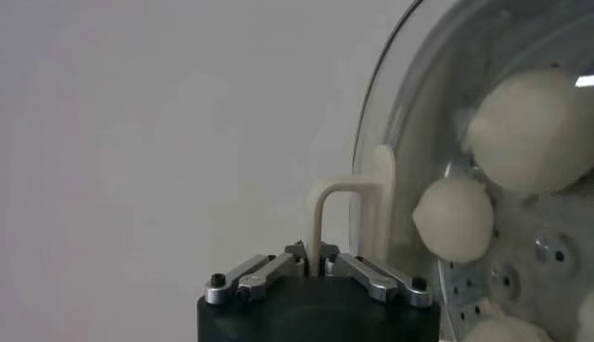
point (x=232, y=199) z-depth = 512 millimeters.
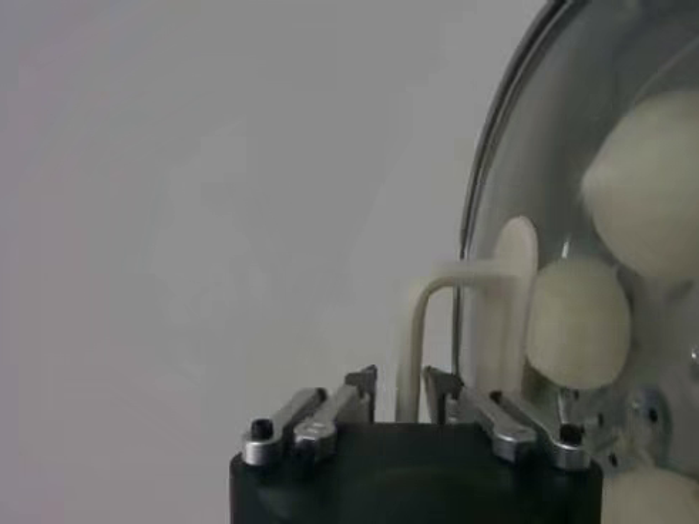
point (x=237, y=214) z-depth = 483 millimeters.
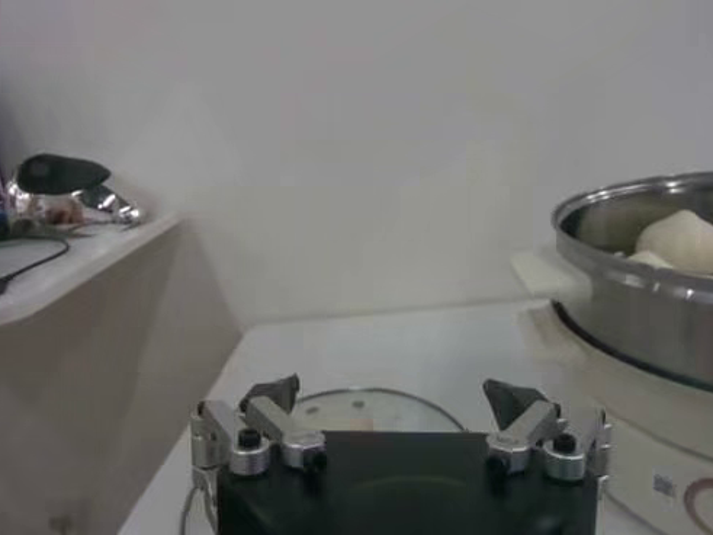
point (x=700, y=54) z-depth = 586 millimeters.
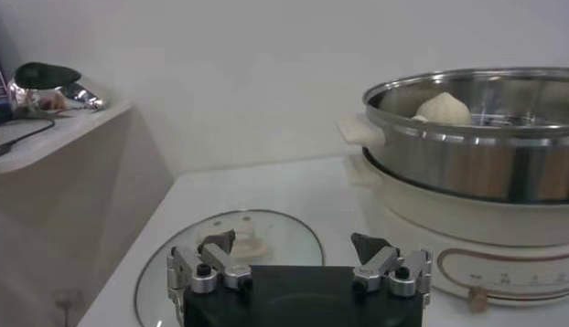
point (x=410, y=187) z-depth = 326 millimeters.
